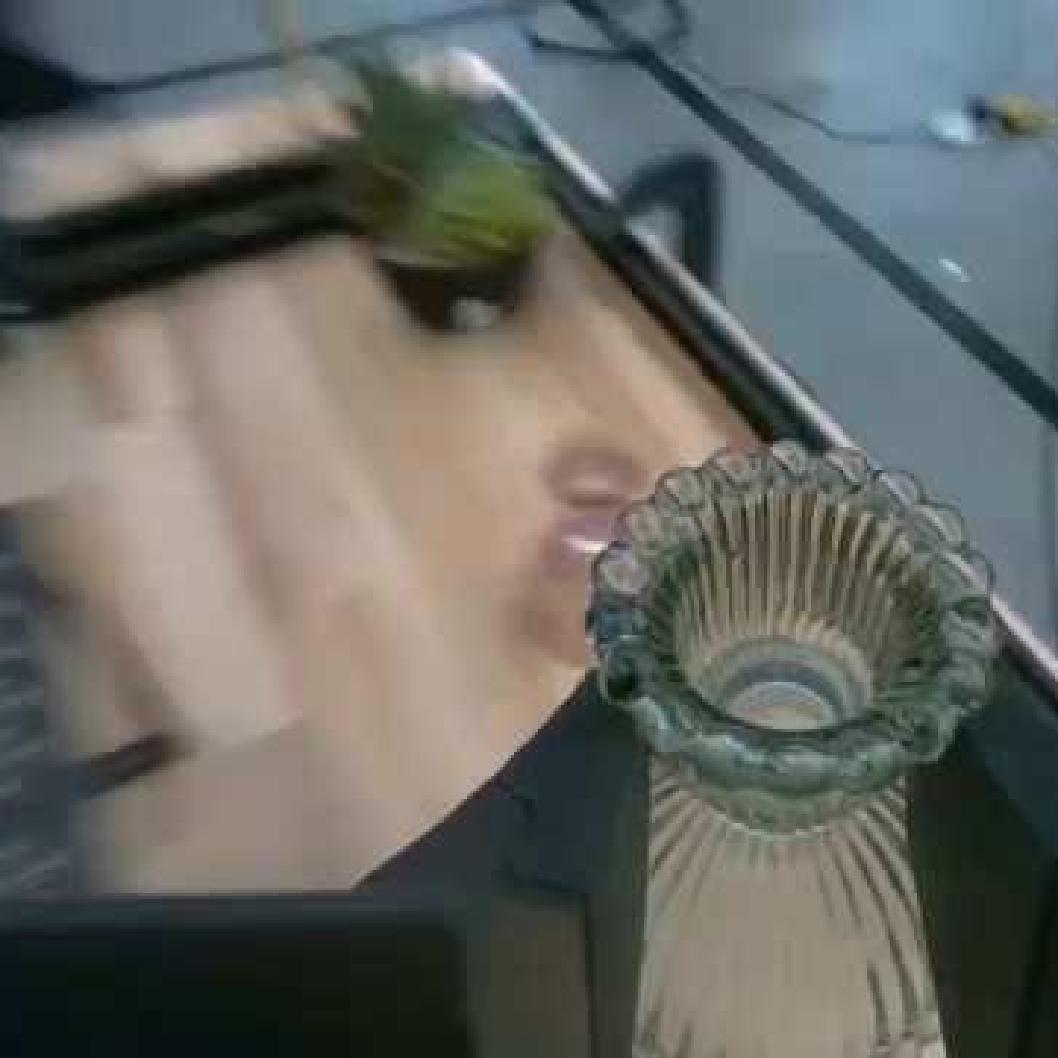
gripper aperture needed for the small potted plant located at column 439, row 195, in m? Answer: 0.087
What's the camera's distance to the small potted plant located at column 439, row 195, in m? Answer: 0.490
